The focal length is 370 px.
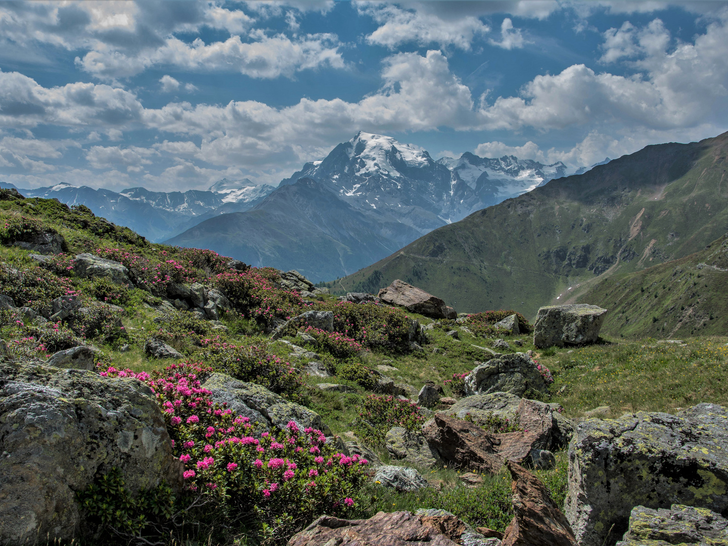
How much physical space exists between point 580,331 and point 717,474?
23.4 metres

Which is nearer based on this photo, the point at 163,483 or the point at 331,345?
the point at 163,483

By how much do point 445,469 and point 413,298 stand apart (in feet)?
110

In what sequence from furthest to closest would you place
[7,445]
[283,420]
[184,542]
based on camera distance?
[283,420], [184,542], [7,445]

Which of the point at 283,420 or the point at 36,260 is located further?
the point at 36,260

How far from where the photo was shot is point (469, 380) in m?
20.1

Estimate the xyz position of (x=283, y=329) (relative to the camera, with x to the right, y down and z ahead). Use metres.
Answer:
(-5.07, 3.67, 24.01)

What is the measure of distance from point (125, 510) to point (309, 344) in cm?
1753

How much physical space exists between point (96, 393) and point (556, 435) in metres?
13.0

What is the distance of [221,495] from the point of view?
250 inches

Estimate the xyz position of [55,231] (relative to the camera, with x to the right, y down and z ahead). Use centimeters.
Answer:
(-1911, -255, 2408)

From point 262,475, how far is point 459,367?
21038 millimetres

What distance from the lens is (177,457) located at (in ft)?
21.5

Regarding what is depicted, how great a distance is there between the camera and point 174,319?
19.0m

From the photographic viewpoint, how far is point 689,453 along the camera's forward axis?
22.3 feet

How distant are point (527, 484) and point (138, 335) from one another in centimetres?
1619

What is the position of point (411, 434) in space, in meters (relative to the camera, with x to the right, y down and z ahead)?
(1.73, 5.84, 13.36)

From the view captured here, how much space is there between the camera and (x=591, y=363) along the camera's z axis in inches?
867

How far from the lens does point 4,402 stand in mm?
4947

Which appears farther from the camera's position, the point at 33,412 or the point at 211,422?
the point at 211,422

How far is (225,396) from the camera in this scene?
9381 millimetres

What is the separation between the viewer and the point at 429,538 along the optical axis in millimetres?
5597

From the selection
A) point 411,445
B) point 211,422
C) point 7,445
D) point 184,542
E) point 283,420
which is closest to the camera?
point 7,445
